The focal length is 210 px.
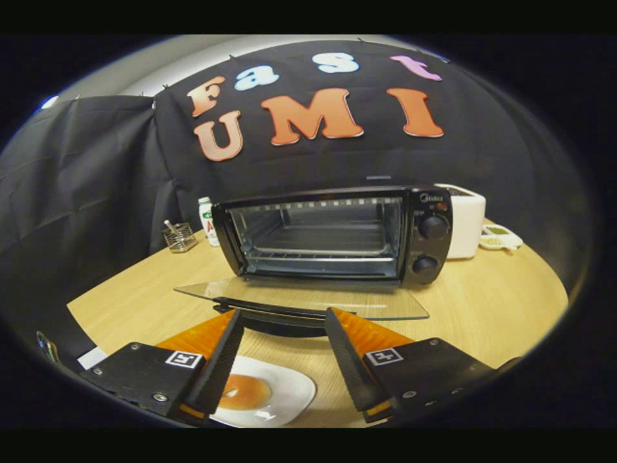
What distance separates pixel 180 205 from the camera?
3.704ft

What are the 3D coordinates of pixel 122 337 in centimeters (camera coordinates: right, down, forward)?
(-35.2, 23.5, 22.8)

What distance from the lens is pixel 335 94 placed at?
62.4cm

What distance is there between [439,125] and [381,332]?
834 mm

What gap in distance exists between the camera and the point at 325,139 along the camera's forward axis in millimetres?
733

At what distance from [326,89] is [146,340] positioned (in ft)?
3.26

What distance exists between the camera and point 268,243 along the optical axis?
16.43 inches

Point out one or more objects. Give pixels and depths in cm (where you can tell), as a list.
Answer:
- fried egg (246,392)
- white plate (291,390): 15.0 cm
- toaster oven (330,235)

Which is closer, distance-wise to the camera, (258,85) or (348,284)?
(348,284)

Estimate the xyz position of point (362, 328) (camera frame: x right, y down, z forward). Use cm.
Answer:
(3.5, 6.7, 11.3)

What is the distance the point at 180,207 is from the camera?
1.14m

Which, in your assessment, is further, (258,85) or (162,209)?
(162,209)

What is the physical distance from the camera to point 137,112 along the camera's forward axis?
2.292 ft

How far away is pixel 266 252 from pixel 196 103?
0.99 meters

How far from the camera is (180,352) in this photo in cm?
6.7

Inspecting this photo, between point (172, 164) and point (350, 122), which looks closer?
point (350, 122)

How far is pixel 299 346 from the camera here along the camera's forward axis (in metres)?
0.22
